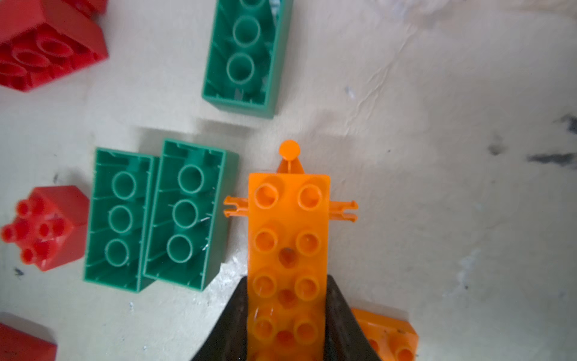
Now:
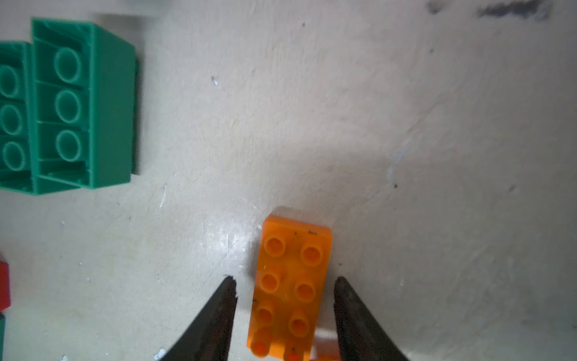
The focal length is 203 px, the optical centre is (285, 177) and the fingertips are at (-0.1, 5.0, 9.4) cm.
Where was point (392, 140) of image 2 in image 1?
[463, 249]
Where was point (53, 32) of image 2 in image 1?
[182, 149]
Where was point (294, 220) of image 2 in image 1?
[375, 313]
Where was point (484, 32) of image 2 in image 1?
[532, 174]
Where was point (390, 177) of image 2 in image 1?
[462, 279]
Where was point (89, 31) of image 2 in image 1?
[221, 156]
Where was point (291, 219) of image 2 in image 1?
[372, 312]
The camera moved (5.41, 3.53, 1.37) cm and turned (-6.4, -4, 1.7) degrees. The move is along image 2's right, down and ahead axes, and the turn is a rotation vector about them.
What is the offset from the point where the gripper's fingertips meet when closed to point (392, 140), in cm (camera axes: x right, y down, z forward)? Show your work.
Same point in image 1: (463, 249)
Lens distortion: small
With the camera's turn undone = (463, 249) rotated by (6.4, 4, -1.7) degrees = (485, 223)
Disparity in x = 485 - 392 = 93 px
Pixels from centre = 485 - 285 = 200 px
Depth = (focal length * move right - pixels from centre * move ahead) / disparity = (203 * 5.41 - 200 * 1.37) / 93 = (1098.23 - 274) / 93 = 824.23 / 93 = 8.9 cm
Right of the camera = (x - centre x) * depth / focal length = (392 - 285) * 8.9 / 203 = 4.7 cm
Down from the camera = (y - centre y) * depth / focal length = (140 - 177) * 8.9 / 203 = -1.6 cm
From the fingertips = (right, down, depth) - fingertips = (4.7, -1.6, 8.9) - (-0.1, 5.0, 9.4) = (4.8, -6.6, -0.5) cm
Between the fingers? no
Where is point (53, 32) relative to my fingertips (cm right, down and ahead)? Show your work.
Same point in image 1: (182, 149)
Lens distortion: small
With the camera's turn undone = (182, 149) rotated by (6.4, 4, -1.7) degrees = (196, 130)
Disparity in x = 196 - 53 = 143 px
Pixels from centre = 196 - 285 = -89 px
Depth = (focal length * move right - pixels from centre * move ahead) / disparity = (203 * 5.41 - (-89) * 1.37) / 143 = (1098.23 - (-121.93)) / 143 = 1220.16 / 143 = 8.5 cm
Right of the camera ~ -9.8 cm
Down from the camera ~ -5.8 cm
From the fingertips = (right, down, depth) - fingertips = (-9.8, -5.8, 8.5) - (-0.1, 5.0, 9.4) = (-9.7, -10.8, -0.9) cm
Between the fingers? no
